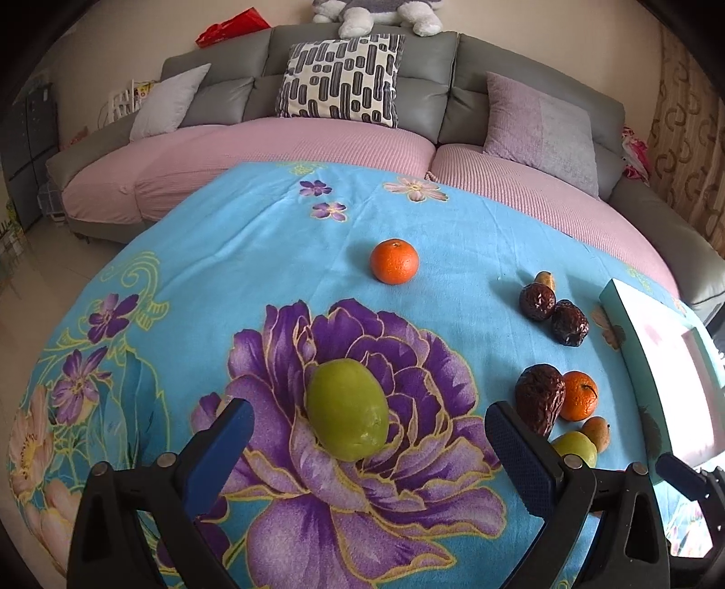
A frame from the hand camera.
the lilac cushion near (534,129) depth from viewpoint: 54.9 centimeters
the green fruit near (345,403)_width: 3.7 centimeters
